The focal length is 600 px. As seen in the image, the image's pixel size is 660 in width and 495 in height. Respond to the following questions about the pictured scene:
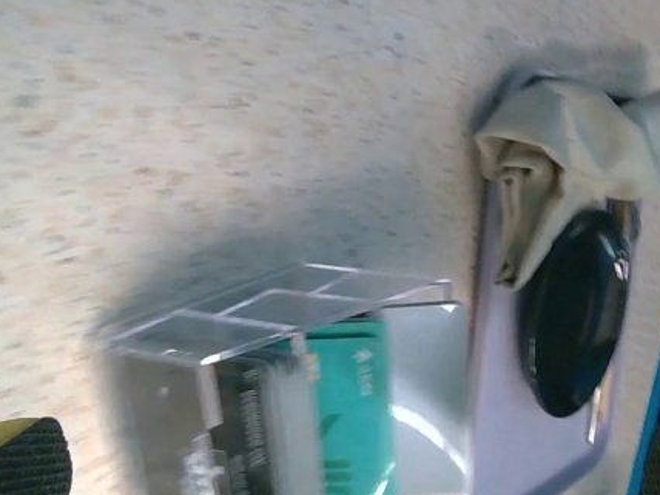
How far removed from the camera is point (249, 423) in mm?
193

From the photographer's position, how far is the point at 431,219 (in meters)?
0.324

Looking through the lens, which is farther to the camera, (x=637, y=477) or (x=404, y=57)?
(x=637, y=477)

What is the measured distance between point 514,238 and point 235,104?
0.185 m

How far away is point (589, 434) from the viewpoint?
1.668 feet

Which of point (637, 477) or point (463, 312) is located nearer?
point (463, 312)

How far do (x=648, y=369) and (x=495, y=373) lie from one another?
0.311 metres

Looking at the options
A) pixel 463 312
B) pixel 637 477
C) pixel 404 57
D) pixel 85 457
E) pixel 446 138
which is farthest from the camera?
pixel 637 477

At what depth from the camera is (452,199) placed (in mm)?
334

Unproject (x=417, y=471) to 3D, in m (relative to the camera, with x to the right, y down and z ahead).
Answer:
(0.035, 0.091, 0.245)

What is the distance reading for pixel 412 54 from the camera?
293mm

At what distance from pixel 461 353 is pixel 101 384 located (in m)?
0.137

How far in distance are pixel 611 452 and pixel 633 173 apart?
1.034 feet

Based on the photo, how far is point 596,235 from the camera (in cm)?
42.0

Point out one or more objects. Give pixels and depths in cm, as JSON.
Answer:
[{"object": "crumpled cloth", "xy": [571, 147], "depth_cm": 31.4}]

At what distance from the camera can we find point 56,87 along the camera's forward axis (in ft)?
0.612

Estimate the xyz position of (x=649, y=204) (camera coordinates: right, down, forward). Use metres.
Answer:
(0.295, -0.040, 0.542)

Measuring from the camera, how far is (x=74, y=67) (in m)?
0.189
